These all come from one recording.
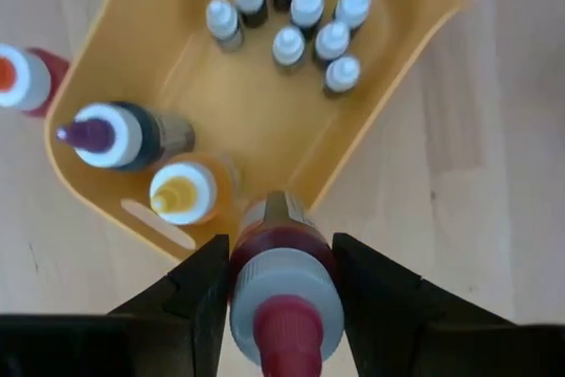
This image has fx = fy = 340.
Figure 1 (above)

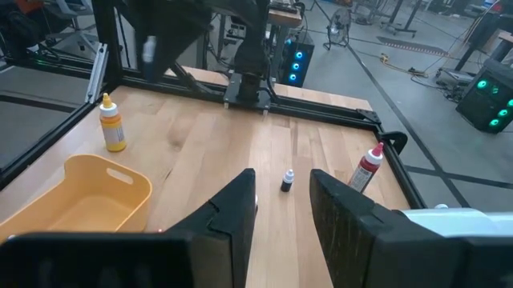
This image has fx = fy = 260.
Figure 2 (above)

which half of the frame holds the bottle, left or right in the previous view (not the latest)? left
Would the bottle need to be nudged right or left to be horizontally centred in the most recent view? right
